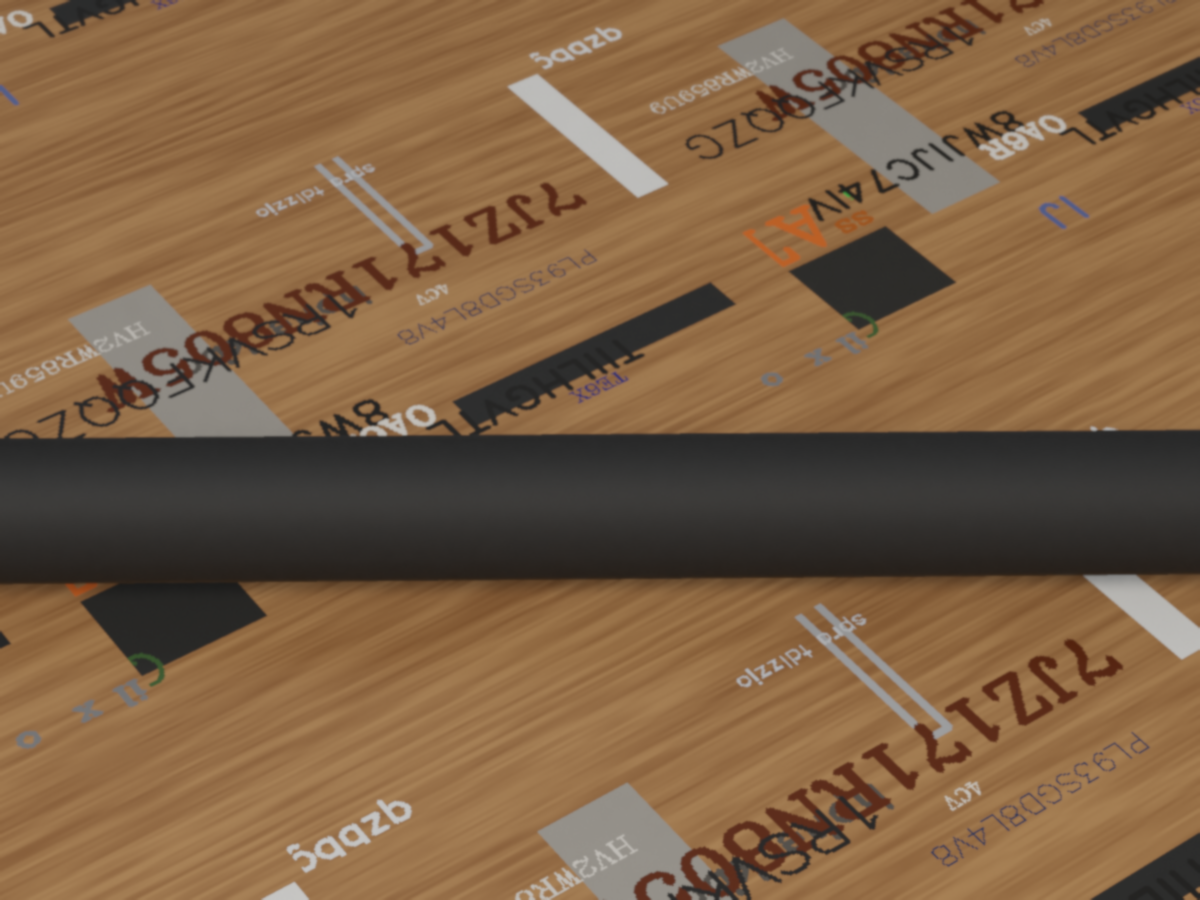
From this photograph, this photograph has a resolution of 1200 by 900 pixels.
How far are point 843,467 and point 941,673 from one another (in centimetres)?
3.8

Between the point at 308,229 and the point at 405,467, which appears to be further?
the point at 308,229

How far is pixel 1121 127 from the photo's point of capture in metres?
0.630

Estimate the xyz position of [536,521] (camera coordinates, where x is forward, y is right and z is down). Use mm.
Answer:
(514, -11, 12)

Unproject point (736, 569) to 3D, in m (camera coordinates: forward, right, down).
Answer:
(0.521, 0.023, 0.020)

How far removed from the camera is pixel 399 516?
1.684ft

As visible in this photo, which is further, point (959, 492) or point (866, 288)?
point (866, 288)

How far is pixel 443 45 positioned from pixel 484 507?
6.53 inches

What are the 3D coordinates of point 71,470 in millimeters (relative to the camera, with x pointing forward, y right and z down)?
(514, -88, 3)

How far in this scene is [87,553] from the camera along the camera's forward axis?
514 millimetres

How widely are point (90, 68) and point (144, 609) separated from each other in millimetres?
160

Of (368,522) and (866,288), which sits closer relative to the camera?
(368,522)

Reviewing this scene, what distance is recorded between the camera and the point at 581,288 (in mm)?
590

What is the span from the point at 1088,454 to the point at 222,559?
0.147 m

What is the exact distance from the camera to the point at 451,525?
1.685ft

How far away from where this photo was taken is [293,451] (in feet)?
1.699

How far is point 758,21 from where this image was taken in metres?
0.656

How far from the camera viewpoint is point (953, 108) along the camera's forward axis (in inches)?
24.96

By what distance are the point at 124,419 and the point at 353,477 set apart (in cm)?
6.6

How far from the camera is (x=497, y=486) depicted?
514 mm
